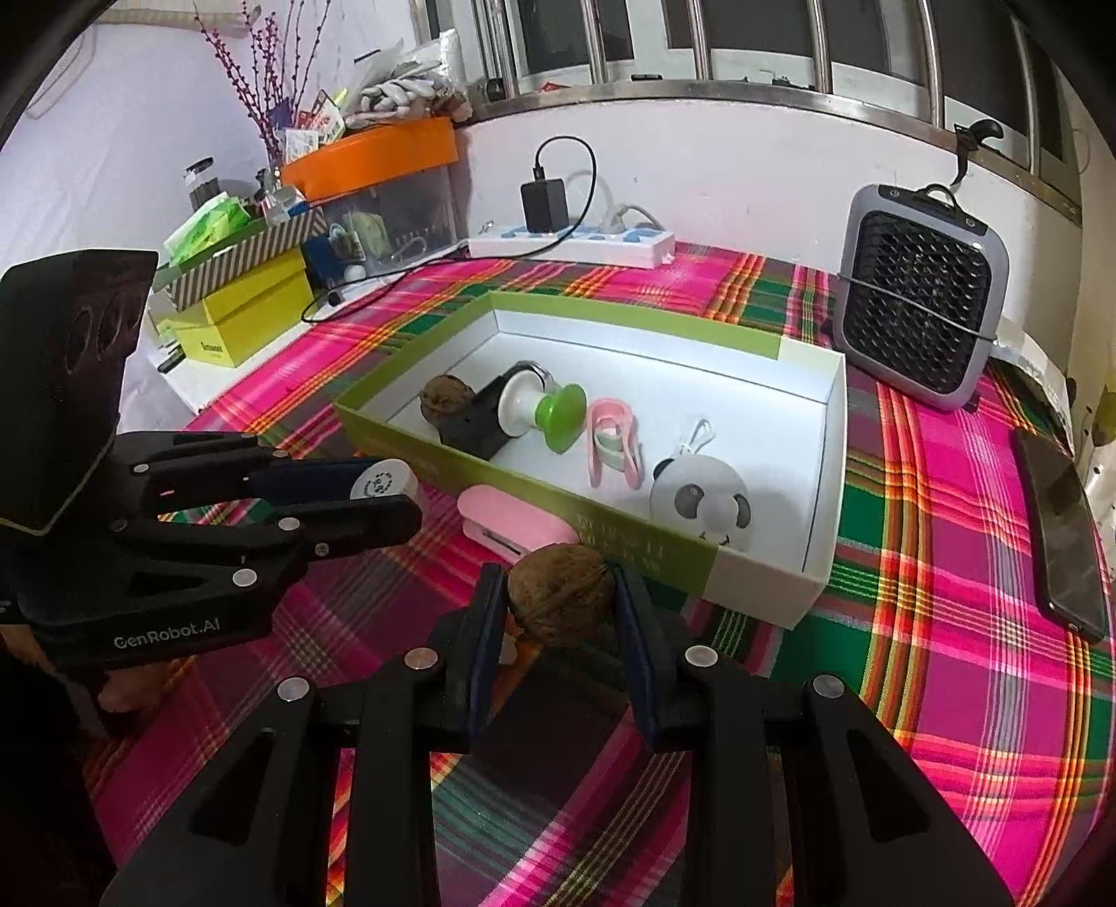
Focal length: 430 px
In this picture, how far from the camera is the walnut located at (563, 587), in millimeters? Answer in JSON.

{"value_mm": 106}

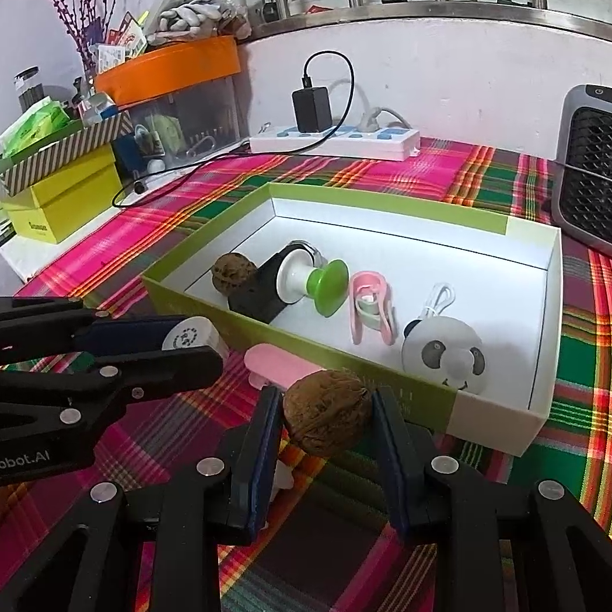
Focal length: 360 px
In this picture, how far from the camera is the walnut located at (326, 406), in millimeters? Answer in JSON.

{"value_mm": 106}

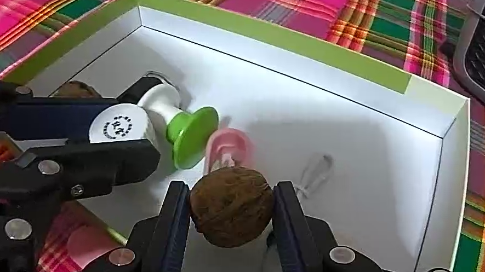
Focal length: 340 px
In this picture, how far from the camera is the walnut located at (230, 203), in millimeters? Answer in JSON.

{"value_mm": 106}

